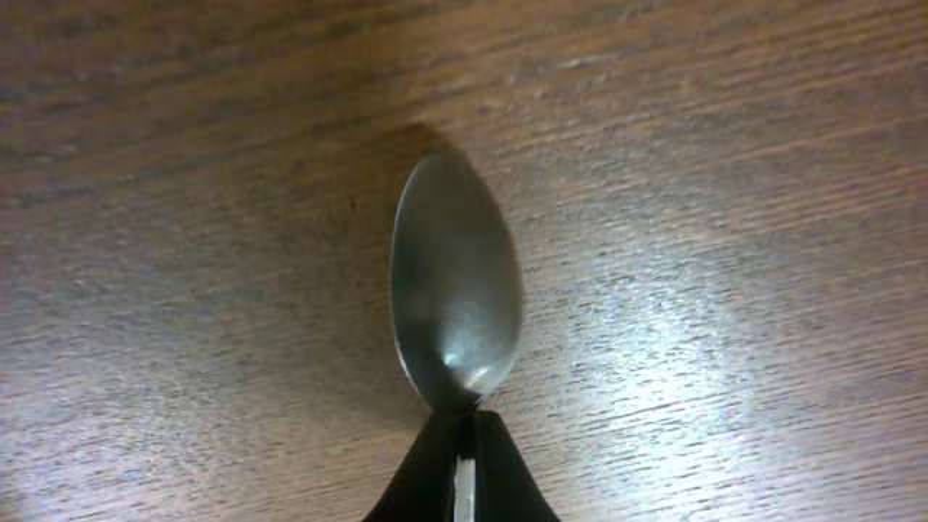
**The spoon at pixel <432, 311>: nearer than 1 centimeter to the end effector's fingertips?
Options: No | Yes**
No

